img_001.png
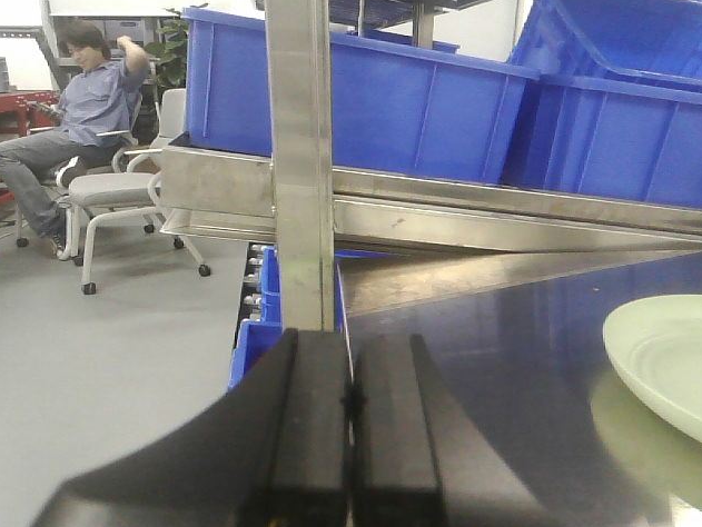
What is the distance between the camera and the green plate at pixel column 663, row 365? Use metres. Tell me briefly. The depth is 0.409 m.
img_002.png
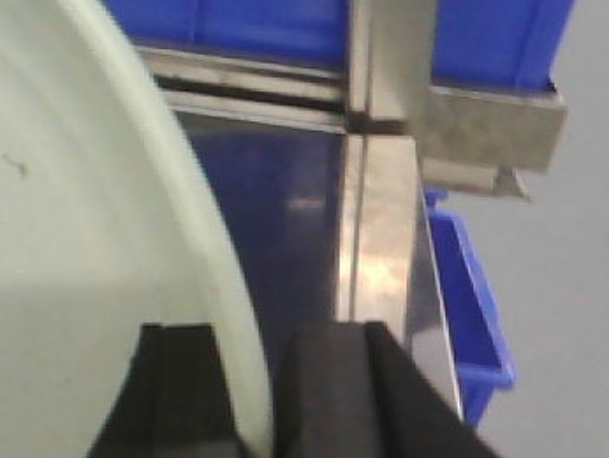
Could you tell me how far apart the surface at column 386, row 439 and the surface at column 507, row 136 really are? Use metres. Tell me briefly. About 0.679 m apart.
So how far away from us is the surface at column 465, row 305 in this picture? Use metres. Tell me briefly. I'd estimate 1.101 m.
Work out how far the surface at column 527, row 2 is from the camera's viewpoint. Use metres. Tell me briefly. The depth is 0.708 m.
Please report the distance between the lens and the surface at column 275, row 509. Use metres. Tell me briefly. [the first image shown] I'd say 0.070 m.
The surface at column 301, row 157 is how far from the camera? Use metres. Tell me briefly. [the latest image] It's about 0.655 m away.
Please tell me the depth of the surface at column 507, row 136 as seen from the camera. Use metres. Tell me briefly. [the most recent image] The camera is 0.746 m from the surface at column 507, row 136.
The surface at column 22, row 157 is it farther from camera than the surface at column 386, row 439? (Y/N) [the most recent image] Y.
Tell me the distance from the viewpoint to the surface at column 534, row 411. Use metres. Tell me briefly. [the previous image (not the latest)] Maybe 0.357 m.
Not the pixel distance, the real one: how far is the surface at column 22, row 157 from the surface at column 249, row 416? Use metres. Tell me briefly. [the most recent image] approx 0.067 m
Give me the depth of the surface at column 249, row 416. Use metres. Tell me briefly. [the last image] Somewhere near 0.101 m.
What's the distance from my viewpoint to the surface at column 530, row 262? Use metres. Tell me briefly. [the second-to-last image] Somewhere near 0.629 m.
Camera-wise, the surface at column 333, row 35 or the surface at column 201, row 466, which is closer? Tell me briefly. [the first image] It's the surface at column 201, row 466.
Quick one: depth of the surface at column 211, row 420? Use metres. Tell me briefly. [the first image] Somewhere near 0.080 m.
